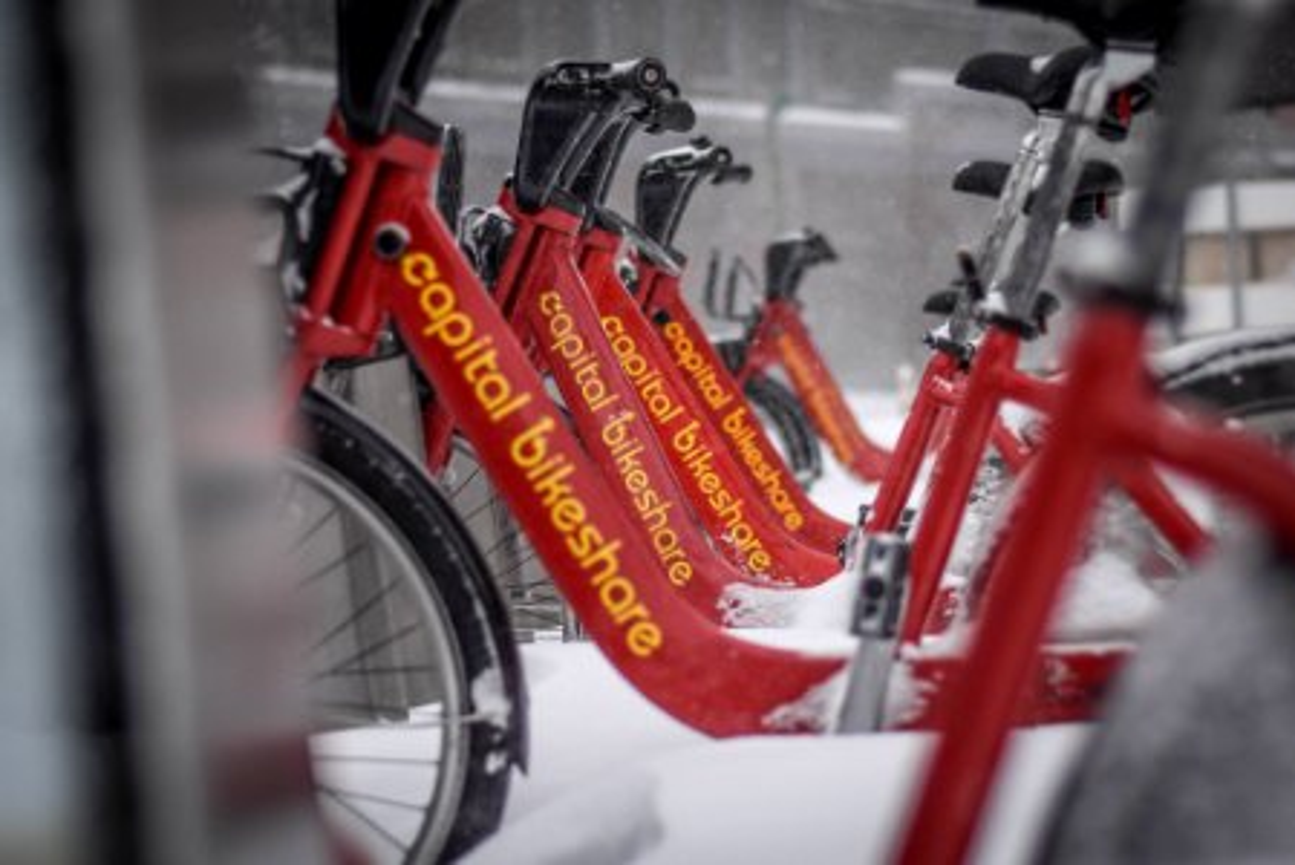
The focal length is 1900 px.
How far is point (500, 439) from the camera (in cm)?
181.3
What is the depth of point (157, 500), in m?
1.209
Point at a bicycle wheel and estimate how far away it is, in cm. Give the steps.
Location: (506, 552)
Edge pixels: (454, 442), (558, 638)
Apparent span = √((558 − 454)² + (638 − 442)²) = 222 px
Real span ≈ 31.3 cm
Distance = focal length × real span / apparent span = 1900 × 31.3 / 222 = 267.9 cm
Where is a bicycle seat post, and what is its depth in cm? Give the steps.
Location: (1059, 185)
Edge pixels: (996, 321), (1123, 47)
Apparent span = √((1123 − 996)² + (321 − 47)²) = 302 px
Real span ≈ 28.4 cm
Distance = focal length × real span / apparent span = 1900 × 28.4 / 302 = 178.7 cm
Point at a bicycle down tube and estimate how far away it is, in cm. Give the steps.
Location: (529, 448)
Edge pixels: (333, 125), (754, 730)
Apparent span = √((754 − 333)² + (730 − 125)²) = 737 px
Real span ≈ 70.3 cm
Distance = focal length × real span / apparent span = 1900 × 70.3 / 737 = 181.2 cm
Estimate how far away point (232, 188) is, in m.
1.243
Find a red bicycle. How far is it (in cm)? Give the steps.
Location: (794, 361)
Edge pixels: (739, 260), (863, 482)
Apparent span = √((863 − 739)² + (482 − 260)²) = 254 px
Real span ≈ 65.2 cm
Distance = focal length × real span / apparent span = 1900 × 65.2 / 254 = 487.7 cm
